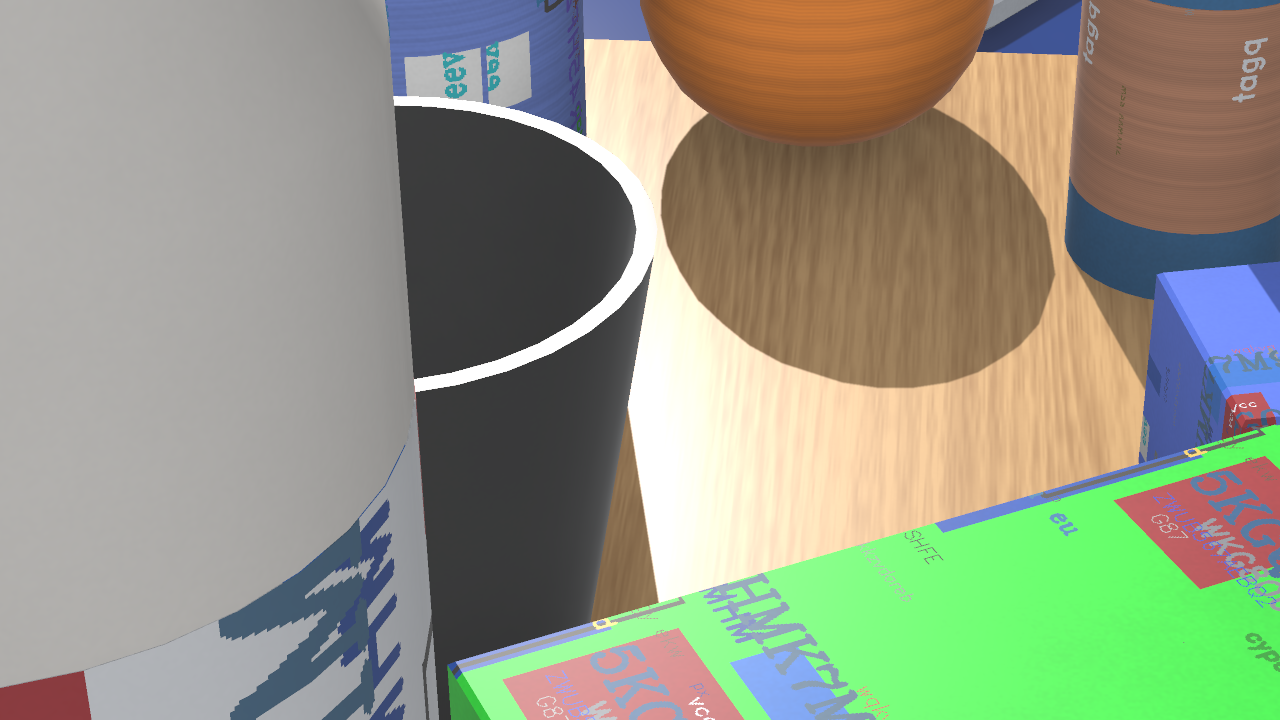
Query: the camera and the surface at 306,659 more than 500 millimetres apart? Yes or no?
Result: No.
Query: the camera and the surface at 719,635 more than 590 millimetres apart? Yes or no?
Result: No.
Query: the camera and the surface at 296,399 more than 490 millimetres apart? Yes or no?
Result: No.
